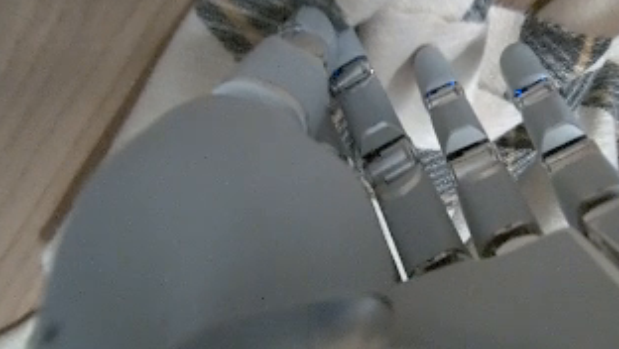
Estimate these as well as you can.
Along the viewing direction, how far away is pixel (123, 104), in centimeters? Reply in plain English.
Roughly 15.8 cm.
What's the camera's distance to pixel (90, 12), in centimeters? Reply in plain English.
13.4 cm, roughly.
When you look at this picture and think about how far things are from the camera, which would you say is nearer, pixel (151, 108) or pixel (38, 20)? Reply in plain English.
Closer: pixel (38, 20)
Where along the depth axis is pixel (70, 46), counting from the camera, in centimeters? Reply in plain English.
Approximately 13.8 cm.
